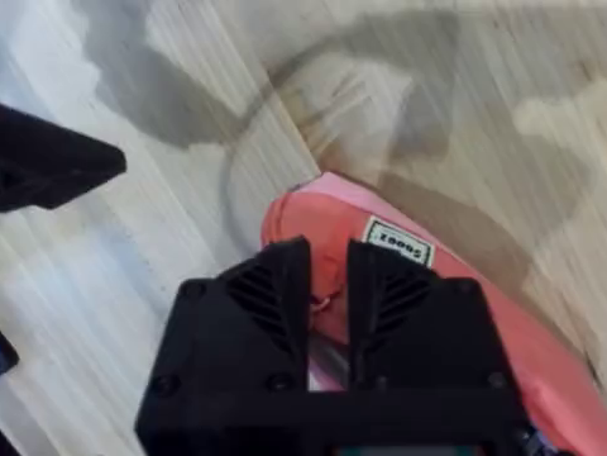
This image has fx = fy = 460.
viewer distance to the point at column 56, row 129 = 161 mm
viewer distance to the point at column 540, row 20 = 222 mm
viewer distance to the point at column 487, row 131 = 243 mm
viewer distance to the point at column 438, row 52 = 237 mm
viewer distance to the point at column 325, row 172 = 266 mm
